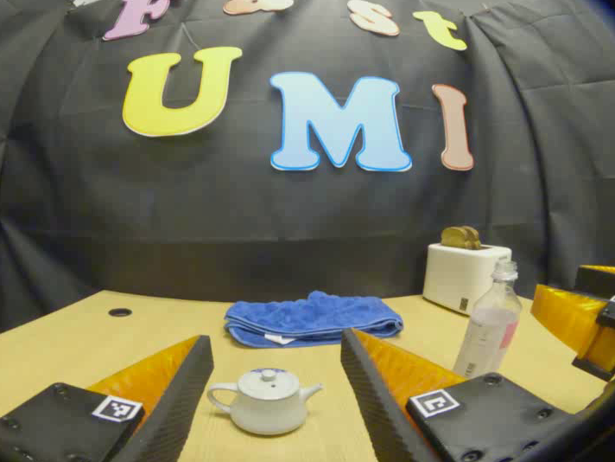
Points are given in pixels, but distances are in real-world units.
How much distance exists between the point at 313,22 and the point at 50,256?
1.18 m

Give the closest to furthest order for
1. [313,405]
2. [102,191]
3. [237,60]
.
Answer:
[313,405], [102,191], [237,60]

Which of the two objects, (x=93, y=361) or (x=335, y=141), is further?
(x=335, y=141)

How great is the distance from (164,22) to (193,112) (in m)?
0.48

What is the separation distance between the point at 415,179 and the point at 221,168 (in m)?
0.52

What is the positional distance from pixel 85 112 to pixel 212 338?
0.78 metres

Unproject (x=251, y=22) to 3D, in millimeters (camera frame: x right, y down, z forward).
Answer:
(-149, -749, 626)

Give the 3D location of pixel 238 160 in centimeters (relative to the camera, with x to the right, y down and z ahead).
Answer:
(-16.7, -19.7, 64.5)

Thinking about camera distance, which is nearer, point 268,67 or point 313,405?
point 313,405

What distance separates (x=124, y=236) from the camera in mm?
604

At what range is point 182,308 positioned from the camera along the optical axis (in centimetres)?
60.6

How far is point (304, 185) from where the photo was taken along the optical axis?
0.67 meters

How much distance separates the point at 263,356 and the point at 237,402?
7.91 inches

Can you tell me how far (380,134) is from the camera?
0.69m

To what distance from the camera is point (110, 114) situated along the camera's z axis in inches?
22.07

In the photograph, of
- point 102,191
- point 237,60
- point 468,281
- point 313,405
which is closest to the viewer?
point 313,405

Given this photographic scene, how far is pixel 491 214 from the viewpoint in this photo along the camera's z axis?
0.77 metres

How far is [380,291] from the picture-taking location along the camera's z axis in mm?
726

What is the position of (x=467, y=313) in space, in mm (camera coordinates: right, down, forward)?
(359, 208, 515)

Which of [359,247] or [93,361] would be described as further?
[359,247]

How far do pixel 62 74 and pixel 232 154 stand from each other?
0.74 metres

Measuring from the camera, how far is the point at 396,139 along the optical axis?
0.70m

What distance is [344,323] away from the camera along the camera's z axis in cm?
49.2
